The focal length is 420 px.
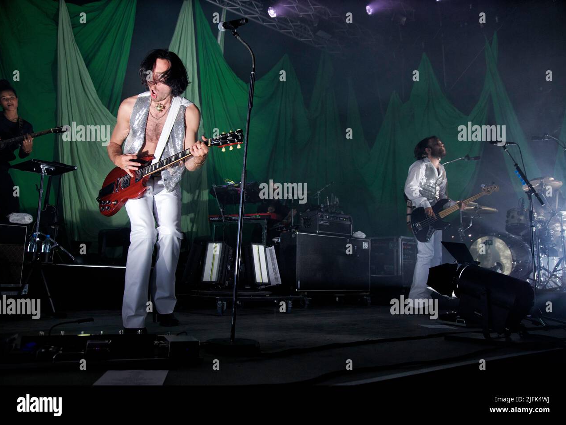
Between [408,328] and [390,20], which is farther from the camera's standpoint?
[390,20]

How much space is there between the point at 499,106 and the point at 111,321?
657 cm

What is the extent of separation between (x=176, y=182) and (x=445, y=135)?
5.60 m

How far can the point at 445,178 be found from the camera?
461 cm

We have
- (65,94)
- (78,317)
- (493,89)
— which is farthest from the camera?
(493,89)

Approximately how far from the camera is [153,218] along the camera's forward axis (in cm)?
243

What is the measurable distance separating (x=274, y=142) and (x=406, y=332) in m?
4.47

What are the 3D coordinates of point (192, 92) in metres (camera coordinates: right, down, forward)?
(-1.25, -1.66, 5.89)

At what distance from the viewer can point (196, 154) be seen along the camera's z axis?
7.96ft

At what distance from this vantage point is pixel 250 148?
6.41 metres

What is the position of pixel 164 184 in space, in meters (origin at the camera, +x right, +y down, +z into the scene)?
(-0.69, -0.16, 2.45)

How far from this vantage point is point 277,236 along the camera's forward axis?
5.50 m

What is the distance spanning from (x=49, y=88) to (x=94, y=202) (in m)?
1.51

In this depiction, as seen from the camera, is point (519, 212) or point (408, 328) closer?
point (408, 328)

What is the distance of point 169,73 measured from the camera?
2.59 m

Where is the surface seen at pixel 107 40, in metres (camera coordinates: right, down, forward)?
(-2.30, -2.25, 5.57)

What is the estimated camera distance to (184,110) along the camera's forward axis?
259 centimetres

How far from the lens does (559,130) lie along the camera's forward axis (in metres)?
6.69

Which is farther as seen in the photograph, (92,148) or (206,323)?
(92,148)

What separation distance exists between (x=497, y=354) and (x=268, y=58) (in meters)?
6.03

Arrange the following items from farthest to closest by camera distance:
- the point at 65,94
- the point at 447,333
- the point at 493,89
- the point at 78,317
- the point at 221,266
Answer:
1. the point at 493,89
2. the point at 65,94
3. the point at 221,266
4. the point at 78,317
5. the point at 447,333

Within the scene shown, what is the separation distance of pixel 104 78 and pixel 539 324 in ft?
17.9

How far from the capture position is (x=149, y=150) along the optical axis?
8.35 feet
